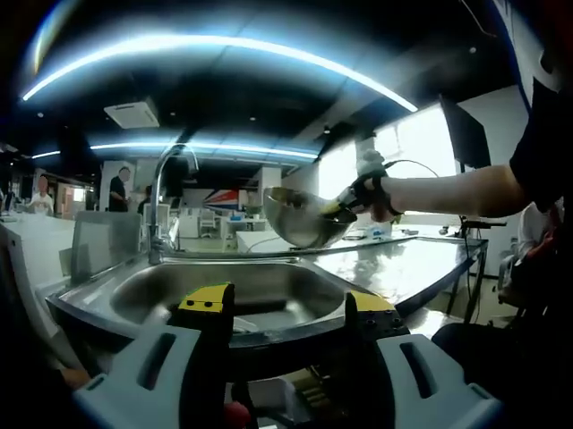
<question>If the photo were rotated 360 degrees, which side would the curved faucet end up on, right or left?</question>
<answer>left</answer>
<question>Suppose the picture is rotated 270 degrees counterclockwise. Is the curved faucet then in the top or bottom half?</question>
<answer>top</answer>
